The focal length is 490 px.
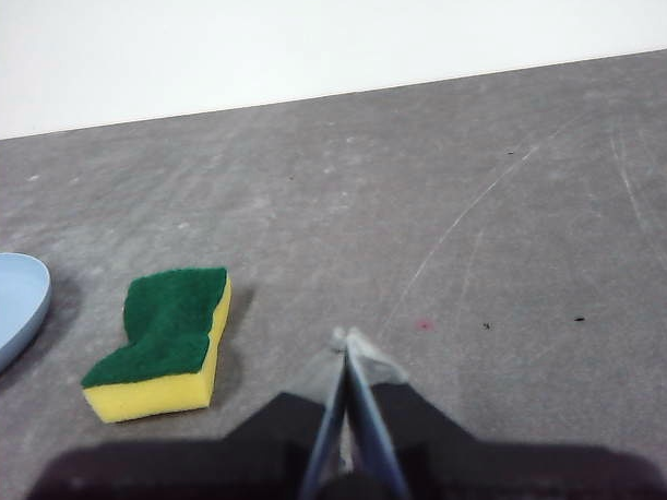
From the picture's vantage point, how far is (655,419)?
0.227 meters

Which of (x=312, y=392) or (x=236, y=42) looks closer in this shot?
(x=312, y=392)

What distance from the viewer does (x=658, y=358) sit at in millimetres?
254

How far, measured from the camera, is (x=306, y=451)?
0.074 meters

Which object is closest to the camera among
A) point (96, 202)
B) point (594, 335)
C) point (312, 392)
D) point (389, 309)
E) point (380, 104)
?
point (312, 392)

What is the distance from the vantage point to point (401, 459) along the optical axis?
2.77 inches

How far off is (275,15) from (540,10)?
14.30 inches

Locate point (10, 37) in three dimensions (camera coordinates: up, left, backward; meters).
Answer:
(0.322, 0.489, -0.757)

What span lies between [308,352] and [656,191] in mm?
301

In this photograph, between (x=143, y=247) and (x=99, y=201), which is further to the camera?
(x=99, y=201)

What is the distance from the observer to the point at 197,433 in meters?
0.269

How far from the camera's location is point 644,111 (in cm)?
50.8

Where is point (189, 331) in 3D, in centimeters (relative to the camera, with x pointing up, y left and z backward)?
(-4.8, 8.5, -29.5)

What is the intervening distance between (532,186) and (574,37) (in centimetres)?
38.0

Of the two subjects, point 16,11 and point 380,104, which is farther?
point 16,11

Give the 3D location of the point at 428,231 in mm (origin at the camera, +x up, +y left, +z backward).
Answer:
(15, -76, -393)

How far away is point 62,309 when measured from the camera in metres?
0.392

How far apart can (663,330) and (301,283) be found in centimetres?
22.9

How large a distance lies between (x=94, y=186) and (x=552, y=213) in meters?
0.511

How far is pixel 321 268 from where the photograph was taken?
0.378m

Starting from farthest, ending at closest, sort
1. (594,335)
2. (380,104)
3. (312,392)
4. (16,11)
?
1. (16,11)
2. (380,104)
3. (594,335)
4. (312,392)

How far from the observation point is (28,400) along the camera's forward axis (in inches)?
12.30

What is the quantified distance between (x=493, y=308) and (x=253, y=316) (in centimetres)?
16.1
